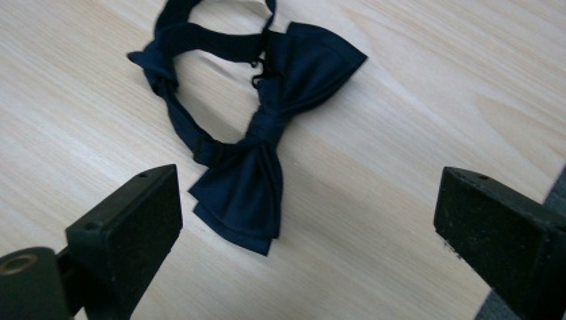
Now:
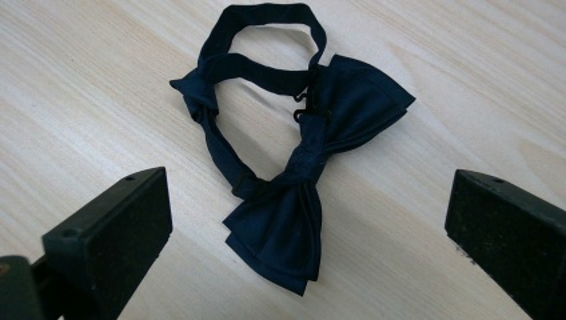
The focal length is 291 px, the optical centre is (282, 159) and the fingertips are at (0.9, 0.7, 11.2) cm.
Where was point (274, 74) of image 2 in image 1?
[228, 40]
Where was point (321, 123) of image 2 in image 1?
[275, 85]
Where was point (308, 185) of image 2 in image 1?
[267, 147]
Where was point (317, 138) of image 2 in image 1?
[273, 100]
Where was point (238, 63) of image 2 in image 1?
[194, 33]
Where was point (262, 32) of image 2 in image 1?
[220, 5]
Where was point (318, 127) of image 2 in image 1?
[274, 89]
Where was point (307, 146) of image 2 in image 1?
[265, 109]
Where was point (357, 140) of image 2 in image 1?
[312, 99]
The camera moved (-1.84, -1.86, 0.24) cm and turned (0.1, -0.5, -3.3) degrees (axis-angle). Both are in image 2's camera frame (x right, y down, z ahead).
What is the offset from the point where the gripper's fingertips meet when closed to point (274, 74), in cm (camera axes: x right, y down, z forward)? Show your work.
In image 1: (228, 40)
Lens distortion: small
Without the rotation = (228, 40) rotated by (-0.1, 0.5, 3.3) degrees = (238, 38)
Shift in x = 238 - 274 = -36 px
Pixels from centre = 238 - 282 = -44 px
Depth = (focal length · move right - pixels from centre · move ahead) / shift = (291 · (-1.84) - (-44) · 0.24) / (-36) = (-535.44 - (-10.56)) / (-36) = -524.88 / (-36) = 14.6 cm
Right of the camera = (x - centre x) · depth / focal length = (274 - 282) · 14.6 / 291 = -0.4 cm
Down from the camera = (y - centre y) · depth / focal length = (74 - 159) · 14.6 / 291 = -4.3 cm
Offset = (right, down, depth) - fingertips = (-0.4, -4.3, 14.6) - (0.9, 0.7, 11.2) = (-1.3, -5.0, 3.4) cm
If I closed now, would that point be between the fingertips? no
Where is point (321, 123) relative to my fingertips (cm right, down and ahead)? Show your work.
In image 1: (275, 85)
Lens distortion: small
Without the rotation = (275, 85) rotated by (-0.1, 0.5, 3.3) degrees = (282, 85)
Shift in x = 282 - 321 = -39 px
Pixels from centre = 282 - 282 = 0 px
Depth = (focal length · move right - pixels from centre · move ahead) / shift = (291 · (-1.84) - 0 · 0.24) / (-39) = (-535.44 - 0) / (-39) = -535.44 / (-39) = 13.7 cm
Right of the camera = (x - centre x) · depth / focal length = (321 - 282) · 13.7 / 291 = 1.8 cm
Down from the camera = (y - centre y) · depth / focal length = (123 - 159) · 13.7 / 291 = -1.7 cm
Offset = (right, down, depth) - fingertips = (1.8, -1.7, 13.7) - (0.9, 0.7, 11.2) = (0.9, -2.4, 2.5) cm
If I closed now, would that point be between the fingertips? no
